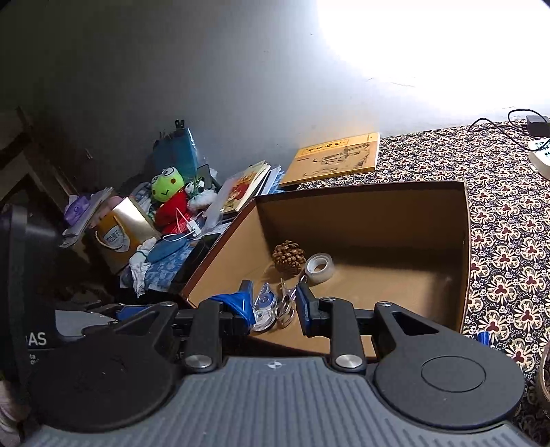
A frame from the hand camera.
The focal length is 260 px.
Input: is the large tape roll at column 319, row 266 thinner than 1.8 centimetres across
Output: no
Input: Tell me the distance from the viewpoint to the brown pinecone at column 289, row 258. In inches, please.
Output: 14.3 inches
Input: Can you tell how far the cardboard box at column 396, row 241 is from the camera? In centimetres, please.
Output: 32.5 centimetres
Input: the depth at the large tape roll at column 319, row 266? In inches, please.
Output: 14.6 inches
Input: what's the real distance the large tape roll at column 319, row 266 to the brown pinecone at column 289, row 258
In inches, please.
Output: 1.9 inches
